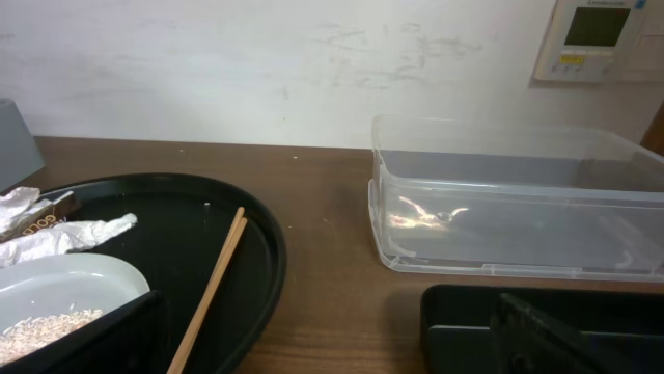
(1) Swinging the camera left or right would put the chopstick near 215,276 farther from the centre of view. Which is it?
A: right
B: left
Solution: A
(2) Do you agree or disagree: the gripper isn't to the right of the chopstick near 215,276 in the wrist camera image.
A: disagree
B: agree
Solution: A
